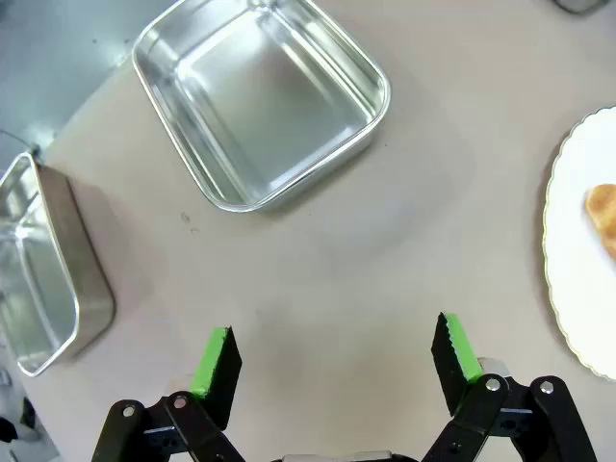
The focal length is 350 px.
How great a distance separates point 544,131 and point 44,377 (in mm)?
524

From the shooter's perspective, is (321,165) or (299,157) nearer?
(321,165)

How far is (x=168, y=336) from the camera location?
25.4 centimetres

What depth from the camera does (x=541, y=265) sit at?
211 mm

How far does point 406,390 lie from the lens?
0.725 feet

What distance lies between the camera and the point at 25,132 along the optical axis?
1395 mm

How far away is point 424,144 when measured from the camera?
0.234m

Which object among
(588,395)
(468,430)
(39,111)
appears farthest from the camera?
(39,111)

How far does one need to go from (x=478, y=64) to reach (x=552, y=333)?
0.213m

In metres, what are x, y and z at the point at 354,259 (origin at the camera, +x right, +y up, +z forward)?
(0.032, -0.016, 0.235)

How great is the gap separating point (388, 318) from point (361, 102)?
6.02 inches

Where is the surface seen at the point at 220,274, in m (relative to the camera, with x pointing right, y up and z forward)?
(-0.064, -0.028, 0.251)

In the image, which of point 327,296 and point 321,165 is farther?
point 327,296

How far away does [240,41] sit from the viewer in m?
0.259

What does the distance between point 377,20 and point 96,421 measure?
444mm

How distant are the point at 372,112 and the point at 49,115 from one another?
77.16 inches

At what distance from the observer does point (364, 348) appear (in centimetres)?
22.9

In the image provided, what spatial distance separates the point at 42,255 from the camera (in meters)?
0.284

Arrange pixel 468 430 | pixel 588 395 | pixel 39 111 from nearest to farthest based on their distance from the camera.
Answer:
pixel 468 430 → pixel 588 395 → pixel 39 111

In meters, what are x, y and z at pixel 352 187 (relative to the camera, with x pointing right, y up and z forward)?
(0.031, 0.034, 0.240)

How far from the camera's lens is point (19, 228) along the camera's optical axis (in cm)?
28.9

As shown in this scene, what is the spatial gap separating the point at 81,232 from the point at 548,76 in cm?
41.7
